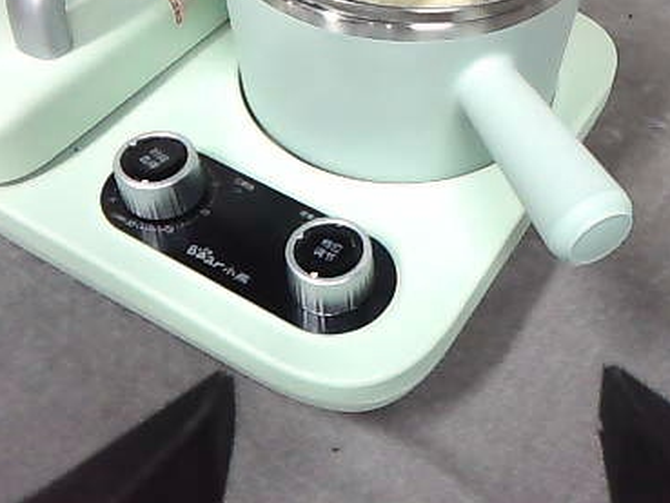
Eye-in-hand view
| camera-to-pot at pixel column 365, row 97 distance | 31.4 cm |
| depth to point column 104, row 420 | 35.5 cm |
| point column 15, row 149 camera depth | 34.9 cm |
| estimated depth of point column 204, row 91 | 39.3 cm |
| point column 8, row 200 distance from lens | 35.5 cm |
